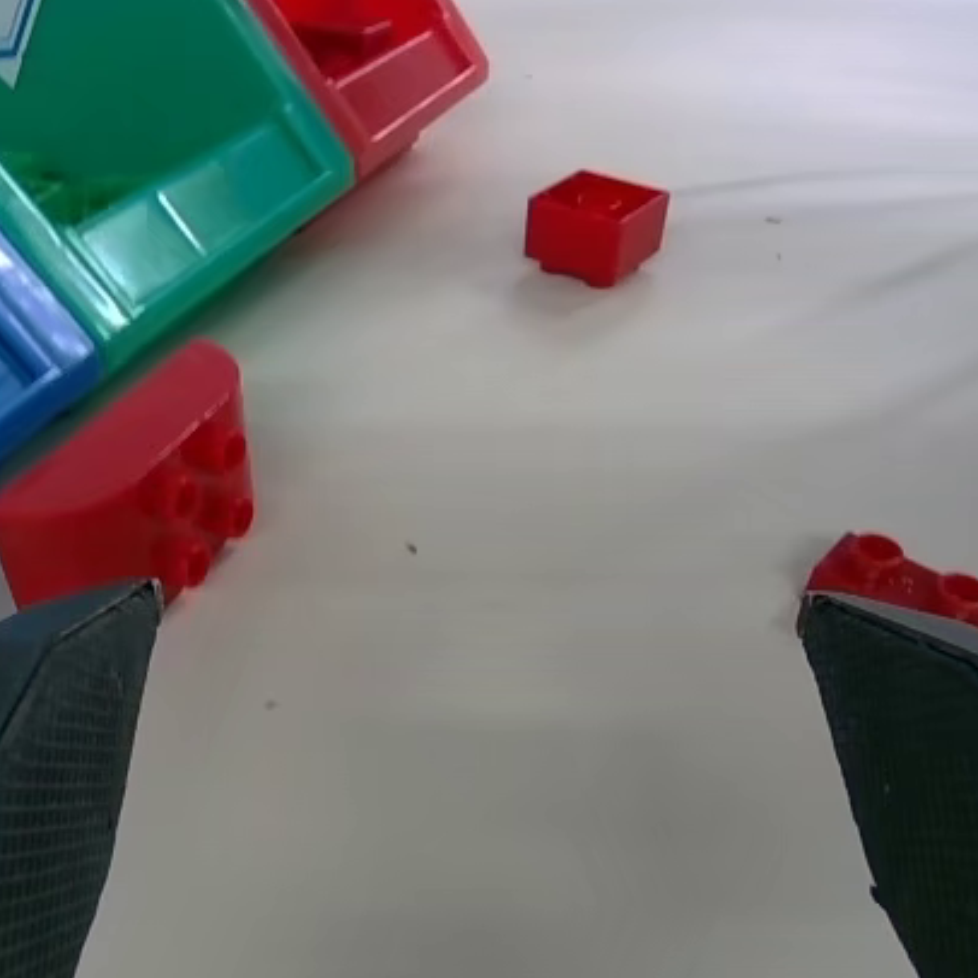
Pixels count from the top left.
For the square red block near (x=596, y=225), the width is 0.040 meters.
